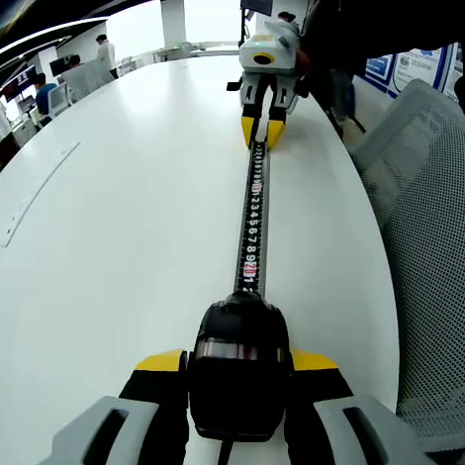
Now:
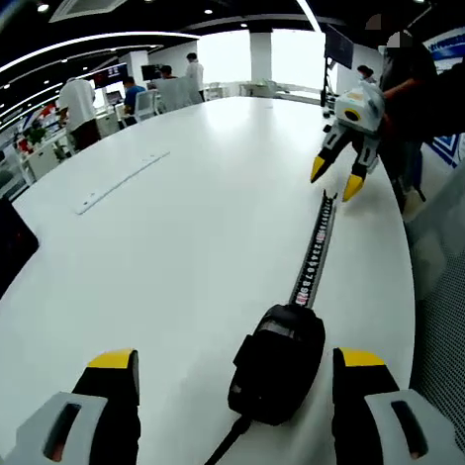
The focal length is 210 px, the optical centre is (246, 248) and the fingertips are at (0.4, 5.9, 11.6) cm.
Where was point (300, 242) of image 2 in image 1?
[236, 201]
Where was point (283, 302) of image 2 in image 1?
[224, 293]
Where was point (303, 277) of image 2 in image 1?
[246, 242]
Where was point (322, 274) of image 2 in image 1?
[268, 232]
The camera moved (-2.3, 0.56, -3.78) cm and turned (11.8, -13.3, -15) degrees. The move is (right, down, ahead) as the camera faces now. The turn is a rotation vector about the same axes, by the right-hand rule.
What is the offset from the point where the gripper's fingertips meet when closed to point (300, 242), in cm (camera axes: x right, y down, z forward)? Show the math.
In image 1: (236, 201)
Lens distortion: too large to triangulate
Depth ~ 27.5 cm
Right of the camera = (x - centre x) * depth / focal length = (300 - 246) * 27.5 / 210 = 7.1 cm
Down from the camera = (y - centre y) * depth / focal length = (242 - 248) * 27.5 / 210 = -0.8 cm
From the fingertips = (right, down, depth) - fingertips = (7.1, -0.8, 27.5) - (0.4, 5.9, 11.6) = (6.7, -6.7, 15.9) cm
Between the fingers? no
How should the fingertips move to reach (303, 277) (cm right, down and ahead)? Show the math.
In image 1: (246, 242)
Lens distortion: too large to triangulate
Depth ~ 23.5 cm
Right of the camera ~ 6.6 cm
Down from the camera ~ 3.3 cm
From the fingertips = (right, down, depth) - fingertips = (6.6, 3.3, 23.5) - (0.4, 5.9, 11.6) = (6.2, -2.6, 11.9) cm
Between the fingers? no
